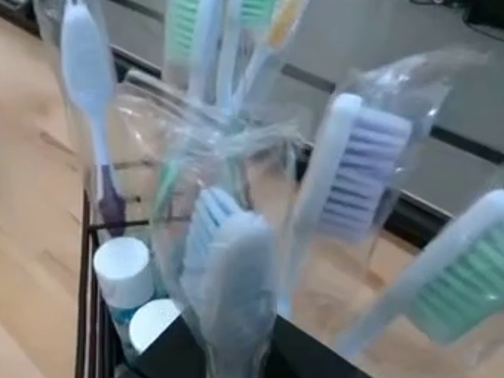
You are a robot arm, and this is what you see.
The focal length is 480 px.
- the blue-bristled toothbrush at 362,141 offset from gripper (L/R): right 23 mm
